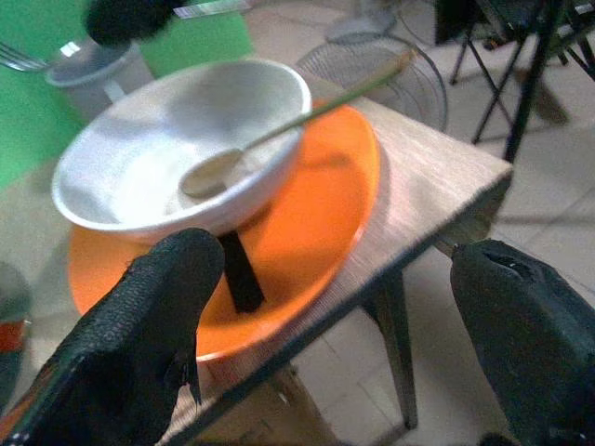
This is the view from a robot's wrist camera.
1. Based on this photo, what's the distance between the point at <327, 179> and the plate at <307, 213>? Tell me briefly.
They're about 2.8 cm apart.
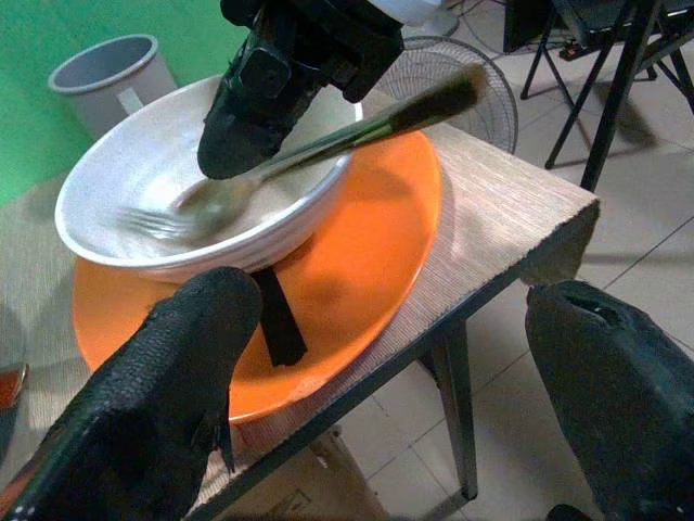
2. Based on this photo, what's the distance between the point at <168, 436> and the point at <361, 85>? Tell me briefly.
They're about 13.8 cm apart.
